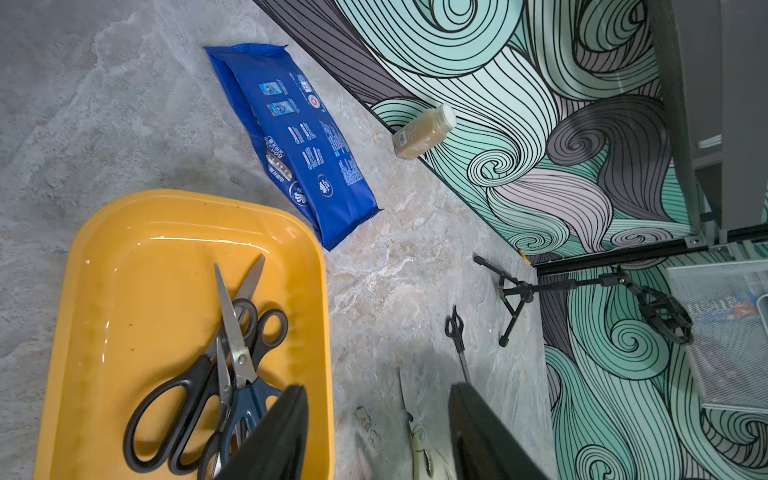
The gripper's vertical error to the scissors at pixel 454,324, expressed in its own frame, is 10 inches down.
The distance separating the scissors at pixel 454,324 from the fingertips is 17 inches.
